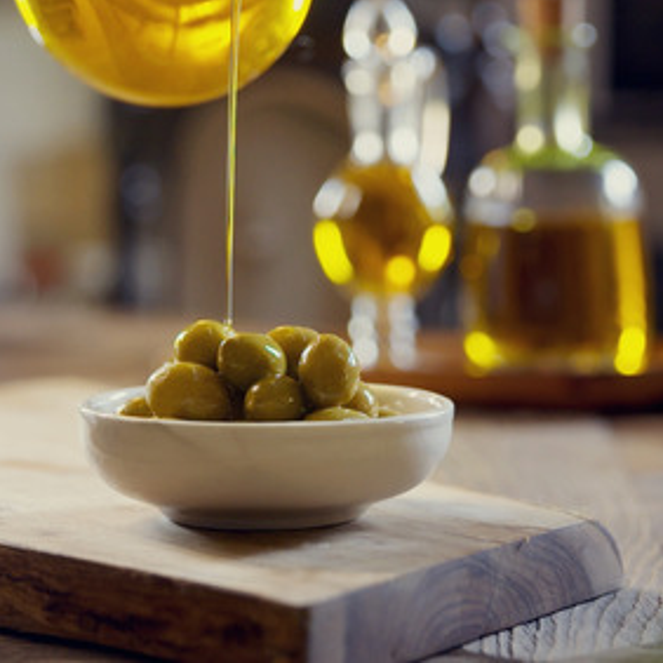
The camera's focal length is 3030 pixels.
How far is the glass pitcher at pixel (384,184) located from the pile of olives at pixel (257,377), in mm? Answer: 543
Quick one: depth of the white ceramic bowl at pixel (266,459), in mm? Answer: 1117
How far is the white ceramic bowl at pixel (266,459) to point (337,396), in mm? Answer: 44
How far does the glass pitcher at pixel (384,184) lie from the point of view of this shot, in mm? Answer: 1685
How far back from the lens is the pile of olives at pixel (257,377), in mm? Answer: 1148
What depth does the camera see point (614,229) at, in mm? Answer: 1586
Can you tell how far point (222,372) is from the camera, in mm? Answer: 1152
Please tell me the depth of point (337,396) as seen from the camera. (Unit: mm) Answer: 1146
